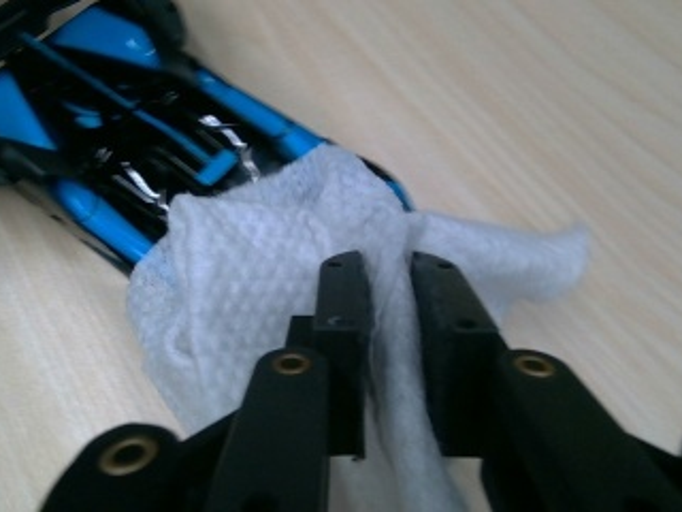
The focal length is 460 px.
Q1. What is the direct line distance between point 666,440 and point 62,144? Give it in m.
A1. roughly 0.191 meters

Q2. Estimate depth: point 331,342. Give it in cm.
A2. Maybe 7.0 centimeters.

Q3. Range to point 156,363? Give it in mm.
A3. 94 millimeters or so.

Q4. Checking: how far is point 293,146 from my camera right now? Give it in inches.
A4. That's 5.1 inches.

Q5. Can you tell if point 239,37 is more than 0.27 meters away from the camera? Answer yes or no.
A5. no

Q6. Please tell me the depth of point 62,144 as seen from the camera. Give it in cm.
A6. Roughly 12.7 centimeters.

